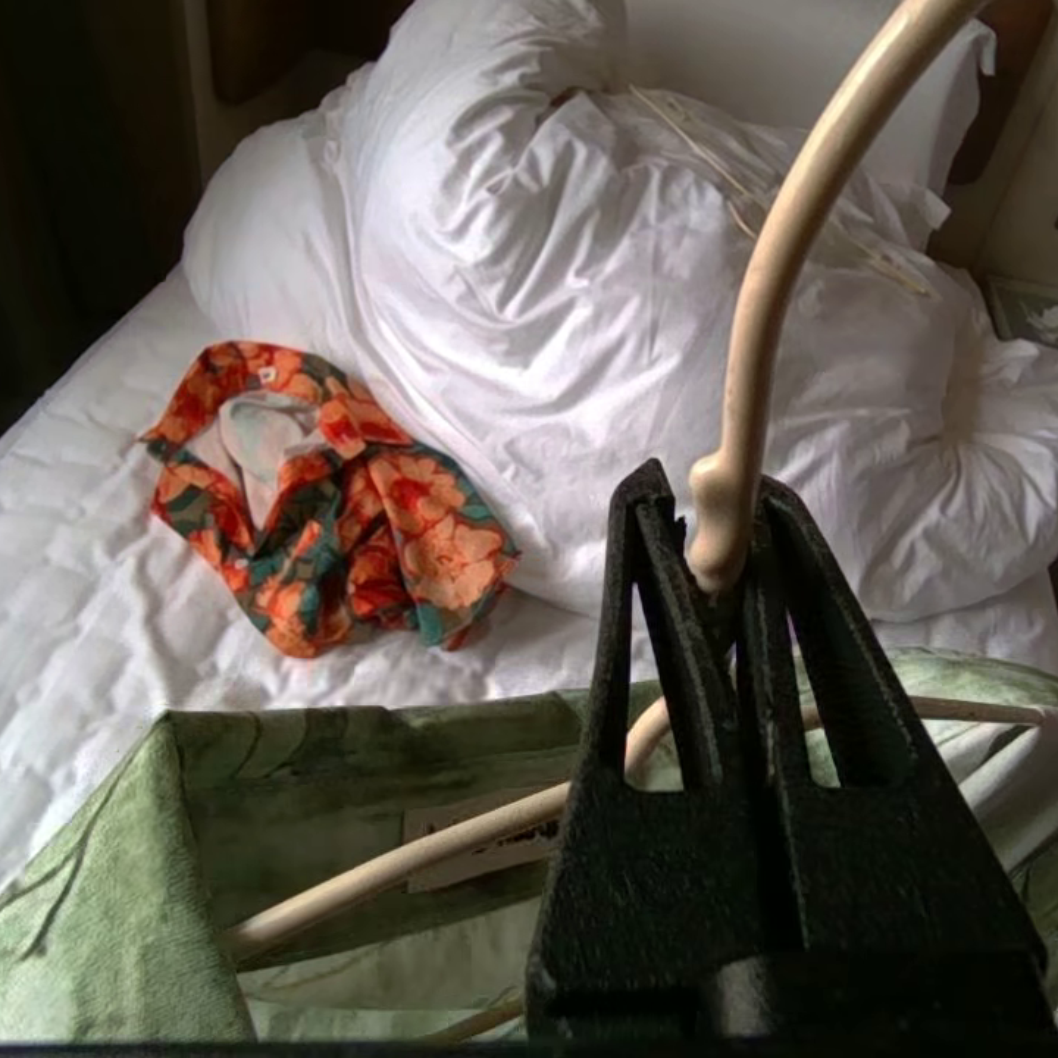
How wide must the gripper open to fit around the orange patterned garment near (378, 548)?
228 mm
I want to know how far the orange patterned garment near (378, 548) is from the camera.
871 mm
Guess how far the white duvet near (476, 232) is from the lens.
870 mm
